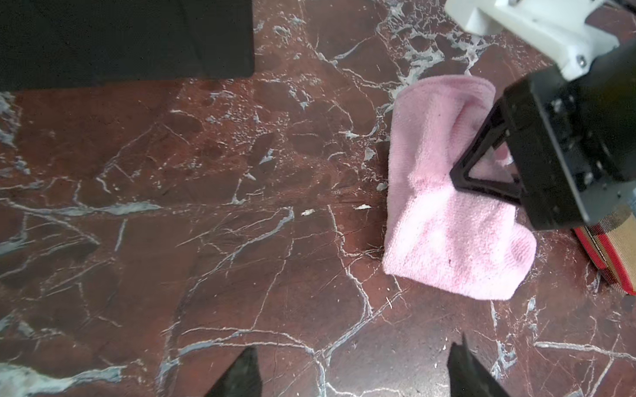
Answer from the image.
Q1. From pixel (126, 279), how far is pixel (73, 105) in inches? Leave out the unit.
A1. 5.3

Q2. From pixel (574, 207), how far is pixel (628, 104) in inches? Leave out the unit.
A2. 1.8

Q3. From pixel (118, 354), how far is pixel (327, 168) in inches? Leave out the unit.
A3. 7.6

